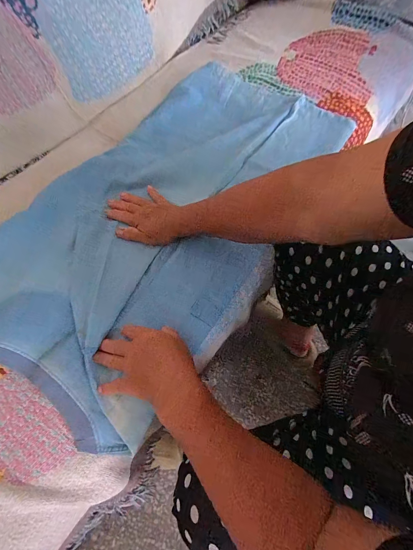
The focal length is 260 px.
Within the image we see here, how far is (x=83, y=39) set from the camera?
0.631 m

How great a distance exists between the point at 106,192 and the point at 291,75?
54.9 cm

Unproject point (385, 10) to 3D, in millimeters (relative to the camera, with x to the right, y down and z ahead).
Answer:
(466, -692, 797)

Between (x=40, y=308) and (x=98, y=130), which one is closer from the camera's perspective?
(x=40, y=308)

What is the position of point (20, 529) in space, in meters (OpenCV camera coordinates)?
(-0.220, 0.300, 0.258)

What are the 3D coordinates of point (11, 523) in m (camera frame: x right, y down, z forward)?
(-0.229, 0.292, 0.257)

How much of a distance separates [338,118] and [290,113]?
0.350 feet

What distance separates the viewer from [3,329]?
33.9 cm

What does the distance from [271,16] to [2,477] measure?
1.275 metres

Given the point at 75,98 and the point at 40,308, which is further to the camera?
the point at 75,98

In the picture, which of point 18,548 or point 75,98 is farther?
point 75,98

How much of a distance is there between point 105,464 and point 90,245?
0.334 metres

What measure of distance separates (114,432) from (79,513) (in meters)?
0.115

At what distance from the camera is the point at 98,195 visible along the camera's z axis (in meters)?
0.502

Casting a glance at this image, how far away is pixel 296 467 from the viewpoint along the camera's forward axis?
0.837 ft

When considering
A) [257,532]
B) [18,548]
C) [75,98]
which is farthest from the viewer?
[75,98]

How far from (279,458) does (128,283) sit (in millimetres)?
311

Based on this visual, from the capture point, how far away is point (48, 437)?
0.977 ft

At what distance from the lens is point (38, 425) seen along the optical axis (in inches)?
11.83

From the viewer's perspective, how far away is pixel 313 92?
0.670m

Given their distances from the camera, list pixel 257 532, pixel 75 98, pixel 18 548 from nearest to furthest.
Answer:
pixel 257 532 → pixel 18 548 → pixel 75 98

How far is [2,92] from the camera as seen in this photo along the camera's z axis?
1.732 ft

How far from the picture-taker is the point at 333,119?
2.036 ft
